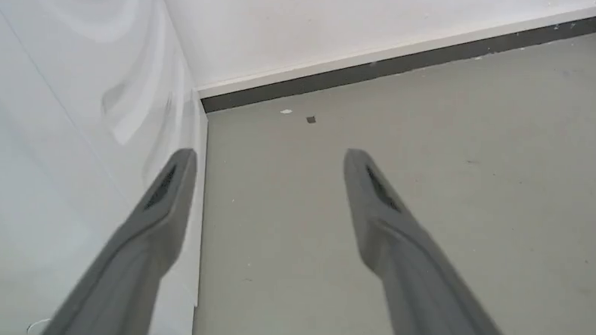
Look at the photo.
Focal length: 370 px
Looking through the camera, pixel (30,10) is about 241 millimeters away.
The z-distance from the camera to pixel (169,16) is 672 millimeters.
From pixel (169,16) to pixel (271,157) it is 337 millimeters.
Looking through the camera, pixel (238,91) is about 815 millimeters away.
The camera is separated from pixel (290,24) by 727 millimeters.
Of pixel (371,194) and pixel (271,157), the one sitting further away is pixel (271,157).
The camera sees pixel (486,17) at a depth of 789 millimeters.
